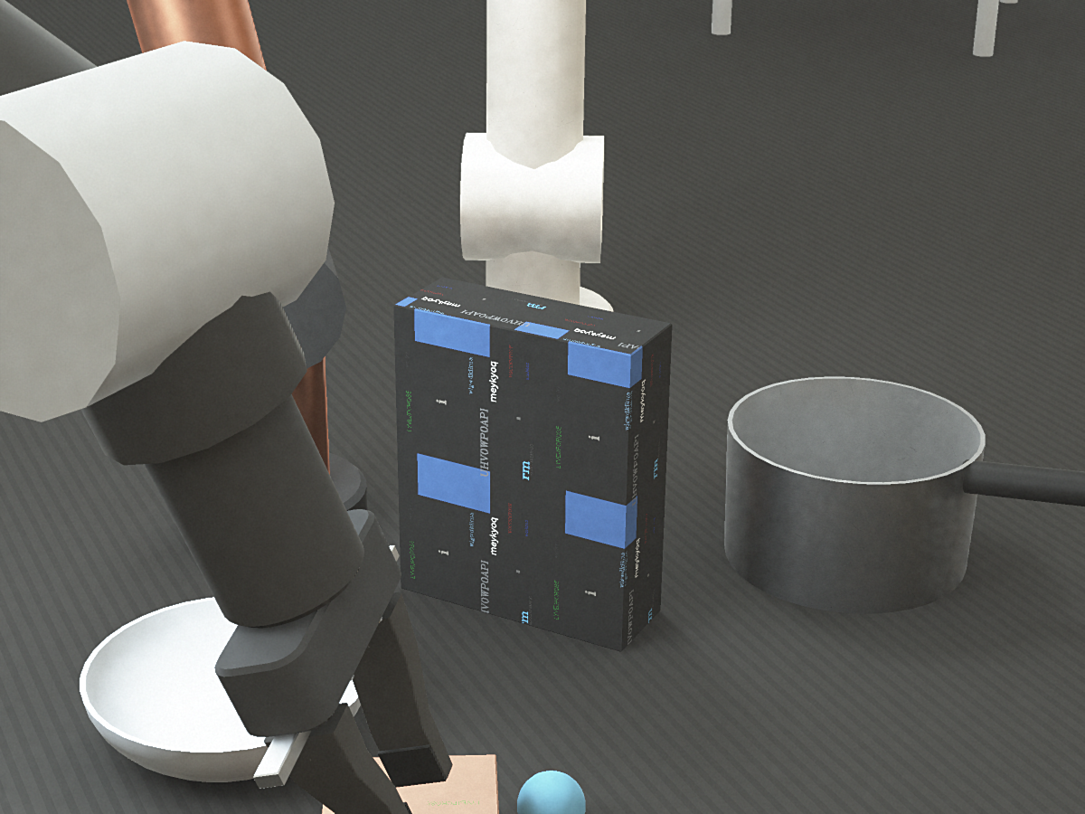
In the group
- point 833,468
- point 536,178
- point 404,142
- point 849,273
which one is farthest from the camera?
point 404,142

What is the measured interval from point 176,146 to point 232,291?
0.165 ft

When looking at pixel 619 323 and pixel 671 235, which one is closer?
pixel 619 323

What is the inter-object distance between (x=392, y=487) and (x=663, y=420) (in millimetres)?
292

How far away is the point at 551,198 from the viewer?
1.494 metres

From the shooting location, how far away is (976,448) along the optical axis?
1.225 meters

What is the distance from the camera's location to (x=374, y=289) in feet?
5.644

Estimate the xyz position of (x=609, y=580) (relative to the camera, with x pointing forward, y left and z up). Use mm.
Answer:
(1127, -41, -106)

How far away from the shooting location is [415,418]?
3.788ft

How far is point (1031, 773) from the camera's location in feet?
3.384

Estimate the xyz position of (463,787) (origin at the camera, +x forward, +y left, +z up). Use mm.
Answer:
(927, 40, -192)

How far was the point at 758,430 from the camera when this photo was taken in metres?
1.290

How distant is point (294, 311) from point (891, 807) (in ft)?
1.572

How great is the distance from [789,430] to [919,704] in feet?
0.891

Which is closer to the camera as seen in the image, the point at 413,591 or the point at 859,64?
the point at 413,591

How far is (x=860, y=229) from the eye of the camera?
6.214ft

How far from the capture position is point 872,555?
1.170 m
